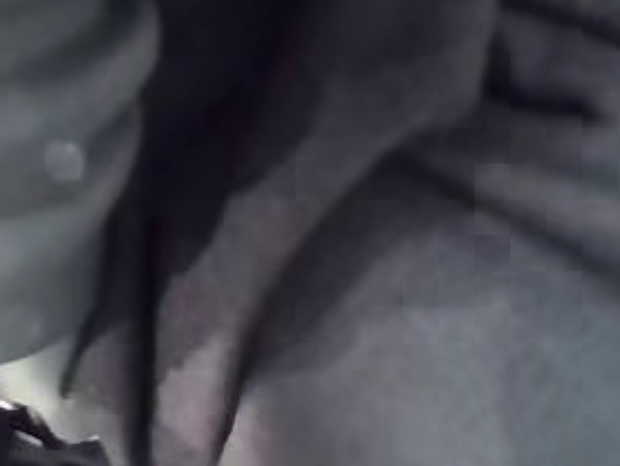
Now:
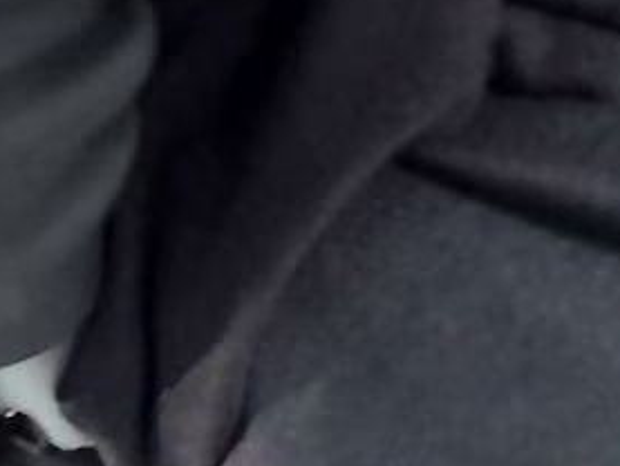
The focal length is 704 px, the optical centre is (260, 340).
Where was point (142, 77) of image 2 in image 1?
on the gripper
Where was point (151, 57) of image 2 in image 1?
on the gripper
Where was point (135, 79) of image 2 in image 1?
on the gripper
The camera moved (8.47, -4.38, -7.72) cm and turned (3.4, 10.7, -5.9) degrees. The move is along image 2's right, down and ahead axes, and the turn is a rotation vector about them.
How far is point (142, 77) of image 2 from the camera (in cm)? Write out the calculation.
Same point in image 1: it moves with the camera, so can't triangulate
Estimated depth ~ 7.5 cm
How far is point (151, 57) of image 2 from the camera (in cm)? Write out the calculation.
Same point in image 1: it moves with the camera, so can't triangulate
Estimated depth ~ 7.4 cm
